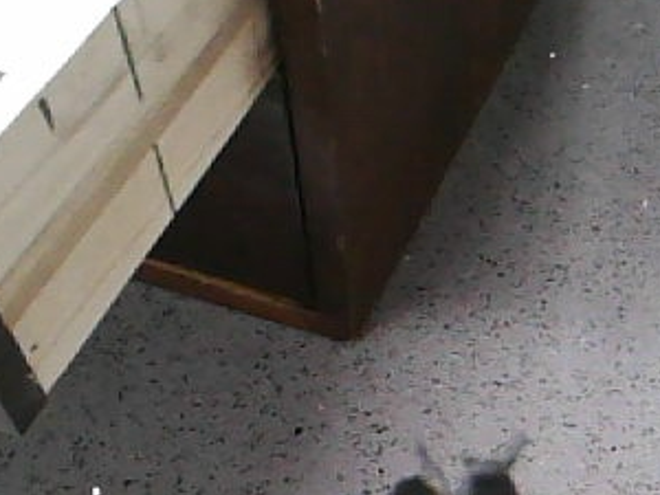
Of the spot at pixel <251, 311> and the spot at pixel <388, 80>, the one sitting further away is the spot at pixel <251, 311>.
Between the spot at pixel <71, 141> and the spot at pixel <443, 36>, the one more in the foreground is the spot at pixel <71, 141>.
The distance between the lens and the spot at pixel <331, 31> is 27.9 cm.
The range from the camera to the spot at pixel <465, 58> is 40.0 cm.
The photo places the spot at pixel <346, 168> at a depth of 31.5 cm.
